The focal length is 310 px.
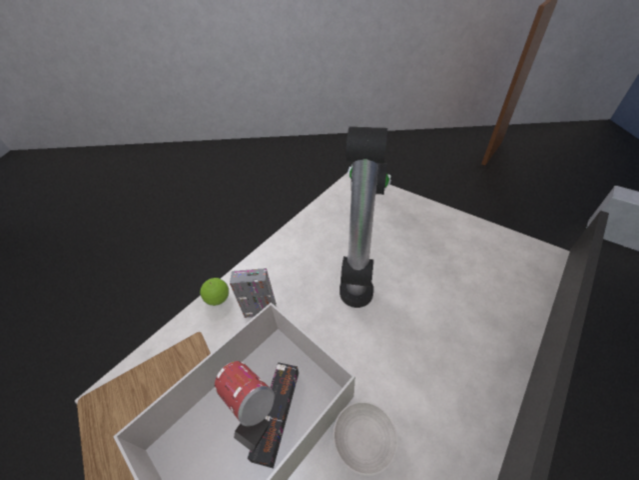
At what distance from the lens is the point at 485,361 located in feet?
2.445

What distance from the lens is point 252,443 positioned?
22.38 inches

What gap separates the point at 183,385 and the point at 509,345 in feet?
2.506

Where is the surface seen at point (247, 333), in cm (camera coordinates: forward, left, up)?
(73.1, 17.0, -21.9)

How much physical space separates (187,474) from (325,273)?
1.875 feet

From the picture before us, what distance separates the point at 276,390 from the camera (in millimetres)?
683

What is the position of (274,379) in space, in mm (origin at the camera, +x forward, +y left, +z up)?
(699, 102, -313)

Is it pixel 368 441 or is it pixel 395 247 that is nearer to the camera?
pixel 368 441

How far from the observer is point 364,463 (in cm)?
61.2

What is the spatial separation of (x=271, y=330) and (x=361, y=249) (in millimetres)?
316

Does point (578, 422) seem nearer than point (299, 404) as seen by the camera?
No

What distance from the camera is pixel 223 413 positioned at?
694 millimetres

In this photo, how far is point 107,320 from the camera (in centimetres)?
170.2

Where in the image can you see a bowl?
(365, 438)

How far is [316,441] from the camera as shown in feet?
2.081

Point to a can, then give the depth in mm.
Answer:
(244, 393), 552 mm

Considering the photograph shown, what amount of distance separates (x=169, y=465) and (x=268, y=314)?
0.353 metres

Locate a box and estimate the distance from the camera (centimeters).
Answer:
(277, 415), 64.8 centimeters

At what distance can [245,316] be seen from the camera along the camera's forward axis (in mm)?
858

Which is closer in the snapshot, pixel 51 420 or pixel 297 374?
pixel 297 374
